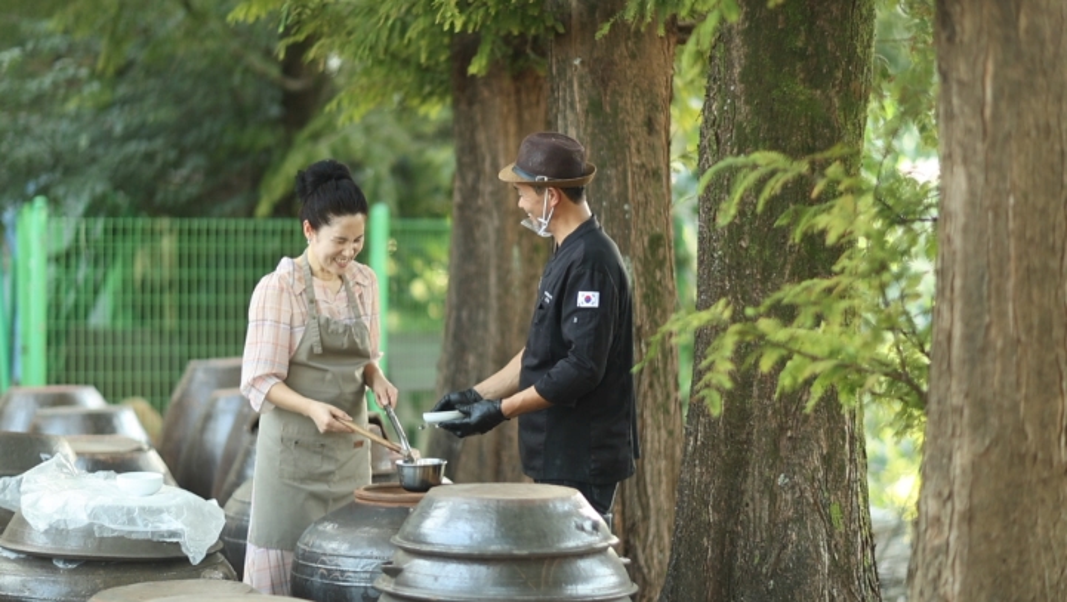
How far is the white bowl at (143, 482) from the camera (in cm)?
1082.0
